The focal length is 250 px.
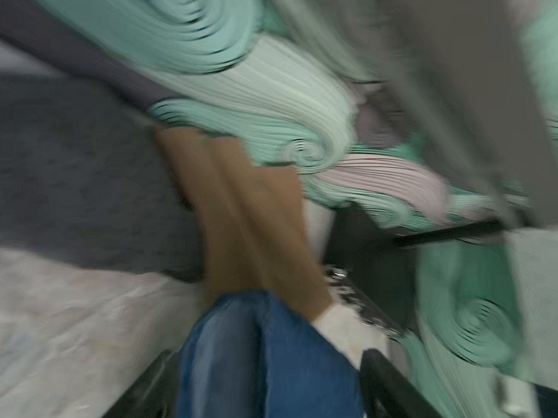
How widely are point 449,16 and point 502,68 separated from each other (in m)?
0.083

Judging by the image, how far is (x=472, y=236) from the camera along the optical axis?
629 millimetres

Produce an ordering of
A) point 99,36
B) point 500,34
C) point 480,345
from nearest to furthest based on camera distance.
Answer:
point 500,34, point 99,36, point 480,345

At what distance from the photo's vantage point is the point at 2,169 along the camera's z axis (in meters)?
0.233

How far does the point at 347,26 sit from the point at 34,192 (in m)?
0.370

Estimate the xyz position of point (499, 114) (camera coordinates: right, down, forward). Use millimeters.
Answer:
(242, -98, 283)

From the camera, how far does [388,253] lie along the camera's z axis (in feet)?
2.125

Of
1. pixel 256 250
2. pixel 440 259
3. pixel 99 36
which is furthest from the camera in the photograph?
pixel 440 259

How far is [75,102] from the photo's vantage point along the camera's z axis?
0.297 meters

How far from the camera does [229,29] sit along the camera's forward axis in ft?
0.968

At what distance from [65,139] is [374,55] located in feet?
1.207

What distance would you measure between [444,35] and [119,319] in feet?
1.473

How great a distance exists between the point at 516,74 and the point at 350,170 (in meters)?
0.277

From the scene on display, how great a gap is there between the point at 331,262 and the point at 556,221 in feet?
1.311

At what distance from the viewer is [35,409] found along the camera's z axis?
0.244 meters

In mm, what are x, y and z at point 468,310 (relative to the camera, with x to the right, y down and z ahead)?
(461, 232, 618)

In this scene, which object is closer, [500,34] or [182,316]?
[500,34]

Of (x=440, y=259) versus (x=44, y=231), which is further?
(x=440, y=259)

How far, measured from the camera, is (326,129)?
0.422 meters

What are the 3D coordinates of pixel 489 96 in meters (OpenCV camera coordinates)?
(0.218, -0.109, 0.266)

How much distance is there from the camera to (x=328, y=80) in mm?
342

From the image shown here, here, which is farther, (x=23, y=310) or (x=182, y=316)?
(x=182, y=316)

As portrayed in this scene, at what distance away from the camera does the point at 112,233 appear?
28.3cm
